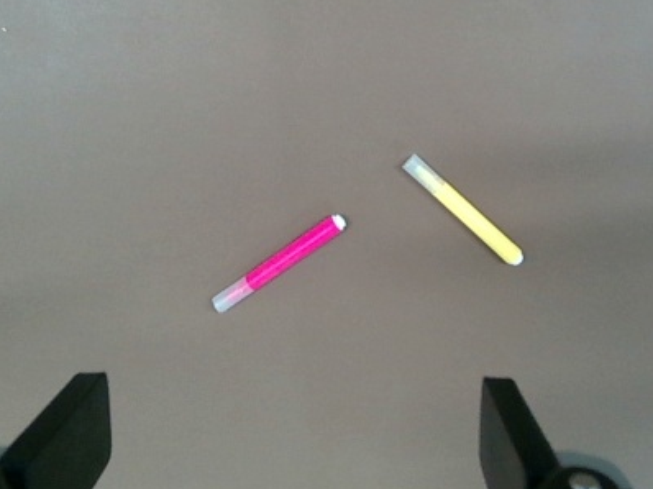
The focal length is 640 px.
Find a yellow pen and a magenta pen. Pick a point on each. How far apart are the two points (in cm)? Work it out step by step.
Yellow pen: at (417, 169), depth ≈ 53.0 cm
Magenta pen: at (333, 223), depth ≈ 53.4 cm
Gap across the image ≈ 8.3 cm
Depth gap = 53.4 - 53.0 = 0.4 cm
Distance = √(gap across the image² + depth gap²) = √(8.3² + 0.4²) = 8.3 cm
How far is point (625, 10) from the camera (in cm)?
52.2
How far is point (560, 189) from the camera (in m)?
0.546
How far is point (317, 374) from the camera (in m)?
0.567
